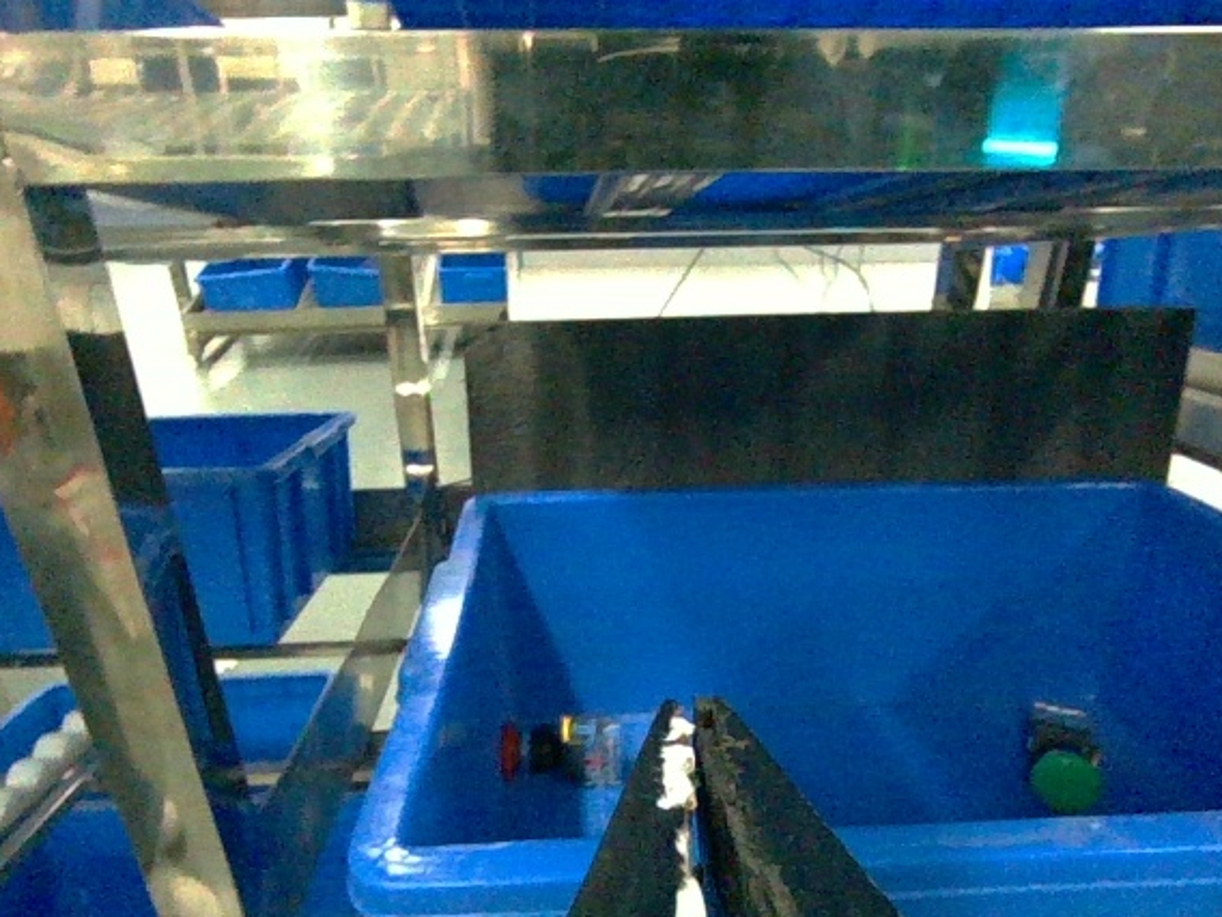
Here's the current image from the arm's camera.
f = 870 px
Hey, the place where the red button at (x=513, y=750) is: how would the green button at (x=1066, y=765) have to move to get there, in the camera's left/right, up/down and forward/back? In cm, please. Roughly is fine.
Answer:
Left by 33 centimetres, up by 0 centimetres and forward by 3 centimetres.
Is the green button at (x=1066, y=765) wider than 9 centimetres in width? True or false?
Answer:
False.
